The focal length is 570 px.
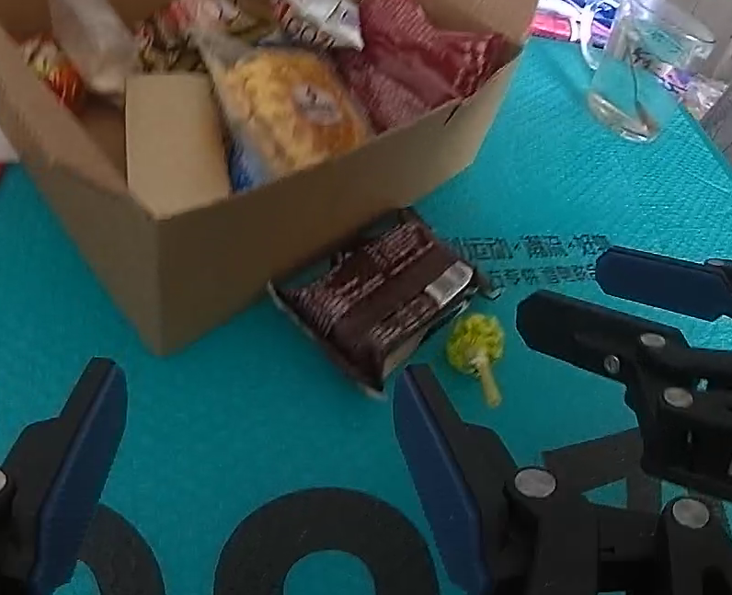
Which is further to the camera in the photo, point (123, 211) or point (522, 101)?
point (522, 101)

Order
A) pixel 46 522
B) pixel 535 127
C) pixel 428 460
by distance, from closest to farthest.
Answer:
pixel 46 522, pixel 428 460, pixel 535 127

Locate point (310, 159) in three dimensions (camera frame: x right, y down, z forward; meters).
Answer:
(-0.024, -0.060, 0.243)

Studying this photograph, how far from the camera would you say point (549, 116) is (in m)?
0.414

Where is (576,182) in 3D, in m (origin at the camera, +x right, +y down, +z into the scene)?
(0.148, -0.074, 0.368)

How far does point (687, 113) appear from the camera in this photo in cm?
48.9

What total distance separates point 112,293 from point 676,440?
0.704 feet

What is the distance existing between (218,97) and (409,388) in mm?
178

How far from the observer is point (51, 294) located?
223 mm

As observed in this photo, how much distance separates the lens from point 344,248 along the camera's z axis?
0.270 metres

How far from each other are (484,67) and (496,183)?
3.00 inches

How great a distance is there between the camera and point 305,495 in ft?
0.677

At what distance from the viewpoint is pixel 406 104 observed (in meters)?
0.310

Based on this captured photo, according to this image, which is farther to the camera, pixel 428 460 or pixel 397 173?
pixel 397 173

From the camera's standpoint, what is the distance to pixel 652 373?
12.9cm

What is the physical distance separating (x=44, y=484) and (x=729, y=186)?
54.3 cm

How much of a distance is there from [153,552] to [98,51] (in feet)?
0.776

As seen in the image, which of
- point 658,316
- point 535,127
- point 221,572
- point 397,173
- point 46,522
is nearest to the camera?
point 46,522

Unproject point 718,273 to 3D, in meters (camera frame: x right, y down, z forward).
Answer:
(0.128, -0.004, 0.174)

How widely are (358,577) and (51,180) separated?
0.212 m

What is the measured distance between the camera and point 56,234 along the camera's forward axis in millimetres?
241

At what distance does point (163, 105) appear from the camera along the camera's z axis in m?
0.248

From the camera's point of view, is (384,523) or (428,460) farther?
(384,523)
